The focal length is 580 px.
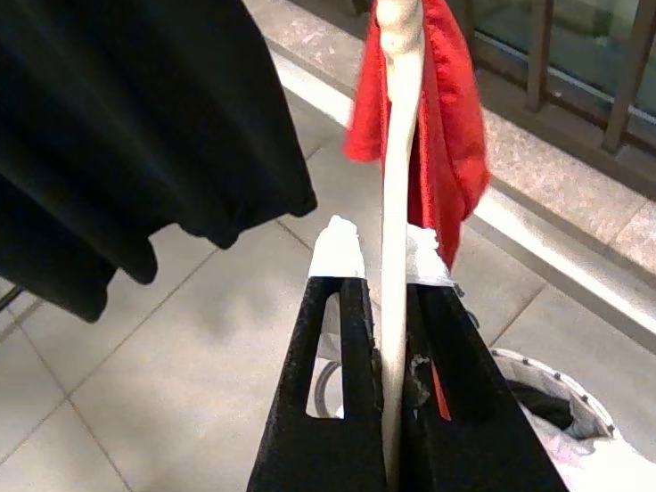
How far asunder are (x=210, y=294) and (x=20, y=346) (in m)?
0.527

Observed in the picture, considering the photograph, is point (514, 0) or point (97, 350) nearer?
point (514, 0)

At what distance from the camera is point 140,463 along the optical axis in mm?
1168

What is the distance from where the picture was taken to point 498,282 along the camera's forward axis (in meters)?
1.116

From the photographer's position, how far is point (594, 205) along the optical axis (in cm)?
84.0

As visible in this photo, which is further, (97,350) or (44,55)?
(97,350)

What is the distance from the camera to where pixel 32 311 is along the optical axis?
1.446 meters

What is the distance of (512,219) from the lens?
104.9cm

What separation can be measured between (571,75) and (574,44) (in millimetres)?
54

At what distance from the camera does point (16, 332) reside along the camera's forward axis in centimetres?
143.1

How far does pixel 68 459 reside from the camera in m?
1.224

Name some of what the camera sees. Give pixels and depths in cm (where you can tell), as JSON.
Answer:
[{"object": "red cloth", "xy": [451, 136]}, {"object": "laundry basket", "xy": [585, 408], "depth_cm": 68.1}, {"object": "wire", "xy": [396, 119]}]

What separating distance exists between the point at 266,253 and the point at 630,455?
2.833 ft

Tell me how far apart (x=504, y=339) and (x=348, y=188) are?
0.480 m

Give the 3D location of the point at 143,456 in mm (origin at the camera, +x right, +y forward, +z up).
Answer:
(-384, 1173, -438)

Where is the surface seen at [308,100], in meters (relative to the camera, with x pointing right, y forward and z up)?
(-0.046, 1.376, 0.344)

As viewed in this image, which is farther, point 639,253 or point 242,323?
point 242,323

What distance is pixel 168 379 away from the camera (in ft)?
4.060
